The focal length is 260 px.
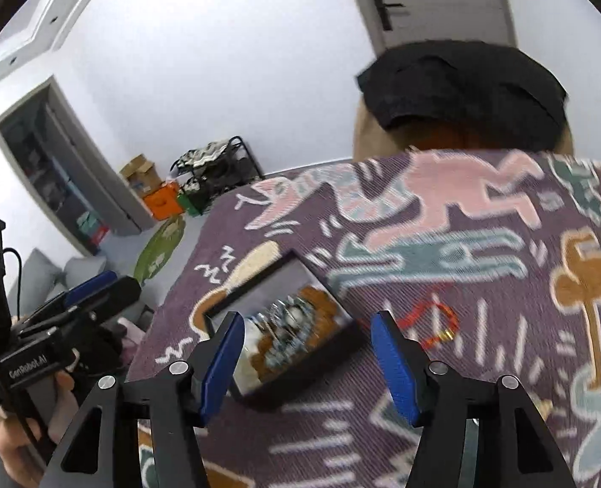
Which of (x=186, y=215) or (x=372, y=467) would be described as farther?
(x=186, y=215)

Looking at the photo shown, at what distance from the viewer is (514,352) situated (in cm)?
15.4

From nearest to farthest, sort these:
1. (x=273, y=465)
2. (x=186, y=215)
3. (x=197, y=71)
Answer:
(x=273, y=465) < (x=197, y=71) < (x=186, y=215)

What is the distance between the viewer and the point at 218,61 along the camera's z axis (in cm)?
131.2

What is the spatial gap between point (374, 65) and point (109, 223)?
10.707 feet

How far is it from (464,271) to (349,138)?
1.567 m

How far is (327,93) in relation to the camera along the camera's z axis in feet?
4.572

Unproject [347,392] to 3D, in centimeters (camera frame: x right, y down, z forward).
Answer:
(4.0, 12.8, 19.7)

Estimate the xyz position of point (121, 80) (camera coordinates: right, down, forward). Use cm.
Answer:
(-145.1, -132.5, 142.5)

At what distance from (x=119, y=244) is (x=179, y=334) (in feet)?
9.969

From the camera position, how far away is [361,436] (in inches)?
6.49

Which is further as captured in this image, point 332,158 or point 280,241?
point 332,158

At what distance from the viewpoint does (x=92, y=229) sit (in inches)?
105.80

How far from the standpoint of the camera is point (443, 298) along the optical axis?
0.219m

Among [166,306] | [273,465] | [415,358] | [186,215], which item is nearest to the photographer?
[415,358]

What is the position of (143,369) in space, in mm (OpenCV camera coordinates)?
(-215, 169, 279)

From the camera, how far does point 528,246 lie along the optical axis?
207 millimetres

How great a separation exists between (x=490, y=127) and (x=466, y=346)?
0.436m

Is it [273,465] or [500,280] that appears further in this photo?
[500,280]

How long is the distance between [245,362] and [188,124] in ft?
6.497

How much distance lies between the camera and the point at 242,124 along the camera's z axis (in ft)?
5.455

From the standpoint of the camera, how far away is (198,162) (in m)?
1.690

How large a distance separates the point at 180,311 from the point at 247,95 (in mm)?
1572
